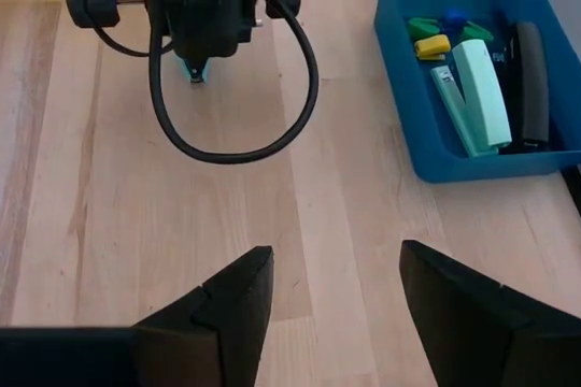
**Question:** Relative to the gripper in the camera image, which side does the black stapler at (526, 70) leave unoccupied, left or right?
**Answer:** Left.

**Question:** If the photo were rotated 360 degrees, which side would the mint-green stapler at (482, 91) end up on, right or left?
**Answer:** Right.

